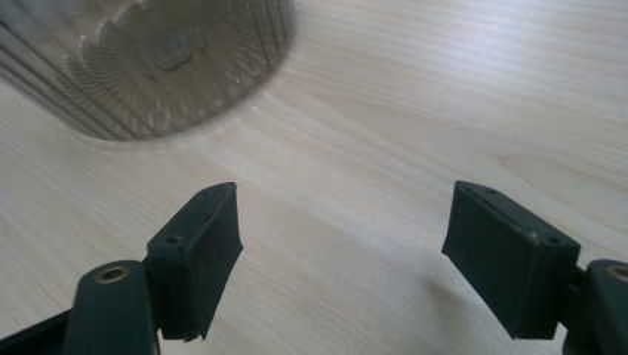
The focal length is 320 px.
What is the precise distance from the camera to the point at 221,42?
0.159m

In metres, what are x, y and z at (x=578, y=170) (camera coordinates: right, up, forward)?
(0.110, 0.003, 0.132)

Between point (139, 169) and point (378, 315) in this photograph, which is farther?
point (139, 169)

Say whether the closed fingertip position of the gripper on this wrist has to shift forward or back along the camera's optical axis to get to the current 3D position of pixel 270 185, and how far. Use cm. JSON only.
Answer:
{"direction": "forward", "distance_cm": 4.2}

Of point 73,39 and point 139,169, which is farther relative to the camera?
point 139,169

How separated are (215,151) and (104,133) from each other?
0.066m

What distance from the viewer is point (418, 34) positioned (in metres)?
0.189

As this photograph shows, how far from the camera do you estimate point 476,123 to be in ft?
0.499

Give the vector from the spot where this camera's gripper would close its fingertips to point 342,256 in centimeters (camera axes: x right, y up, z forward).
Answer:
(0.3, -2.6, 1.9)

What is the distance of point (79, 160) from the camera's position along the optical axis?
7.30 inches

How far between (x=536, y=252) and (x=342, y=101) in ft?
0.415

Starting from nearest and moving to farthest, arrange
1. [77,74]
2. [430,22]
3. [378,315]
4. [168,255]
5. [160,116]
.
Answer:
[168,255]
[378,315]
[77,74]
[160,116]
[430,22]

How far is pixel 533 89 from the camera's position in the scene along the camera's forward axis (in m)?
0.156

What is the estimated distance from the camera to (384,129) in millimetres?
159

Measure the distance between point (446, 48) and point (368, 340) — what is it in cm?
15.6

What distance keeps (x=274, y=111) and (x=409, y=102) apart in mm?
72

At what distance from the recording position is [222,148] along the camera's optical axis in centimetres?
17.1

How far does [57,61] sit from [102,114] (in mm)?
31

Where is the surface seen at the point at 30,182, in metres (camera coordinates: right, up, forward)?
(-0.163, -0.003, 0.184)

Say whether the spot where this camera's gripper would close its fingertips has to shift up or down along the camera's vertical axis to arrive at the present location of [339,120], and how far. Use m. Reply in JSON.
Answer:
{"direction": "up", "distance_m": 0.036}

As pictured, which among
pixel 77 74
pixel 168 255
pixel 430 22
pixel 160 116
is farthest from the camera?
pixel 430 22

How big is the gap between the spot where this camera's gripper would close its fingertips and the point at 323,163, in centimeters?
4.5

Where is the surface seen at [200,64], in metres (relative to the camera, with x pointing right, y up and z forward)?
(-0.056, 0.056, 0.159)

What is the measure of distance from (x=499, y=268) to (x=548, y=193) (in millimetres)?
79

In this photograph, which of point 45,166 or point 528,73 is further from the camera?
point 45,166

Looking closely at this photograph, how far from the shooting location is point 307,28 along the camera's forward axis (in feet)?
0.686

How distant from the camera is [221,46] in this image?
0.160 meters
